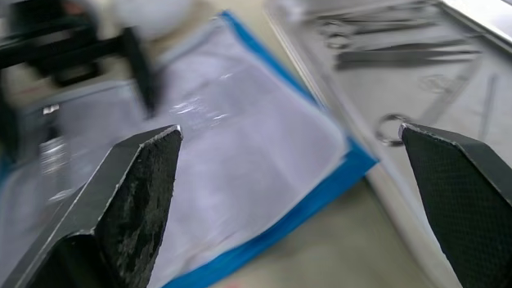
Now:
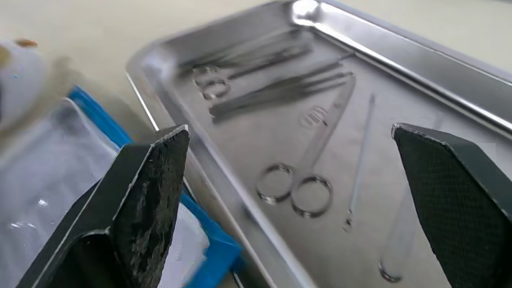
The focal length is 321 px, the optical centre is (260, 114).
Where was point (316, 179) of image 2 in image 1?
hidden
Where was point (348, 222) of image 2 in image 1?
hidden
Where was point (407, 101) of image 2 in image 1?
out of view
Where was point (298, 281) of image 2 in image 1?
[412, 207]
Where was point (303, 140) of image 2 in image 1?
[422, 100]
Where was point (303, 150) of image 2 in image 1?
[422, 109]
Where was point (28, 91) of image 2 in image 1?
[181, 8]
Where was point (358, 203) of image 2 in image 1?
hidden
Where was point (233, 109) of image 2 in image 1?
[356, 60]
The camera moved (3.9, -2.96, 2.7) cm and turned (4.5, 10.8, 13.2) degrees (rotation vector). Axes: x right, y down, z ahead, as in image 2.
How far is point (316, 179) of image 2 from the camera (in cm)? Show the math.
Match in image 1: hidden, so can't triangulate
Depth by eye ~ 18.9 cm
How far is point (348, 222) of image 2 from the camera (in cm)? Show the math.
Match in image 1: hidden, so can't triangulate
Depth by eye ~ 16.6 cm
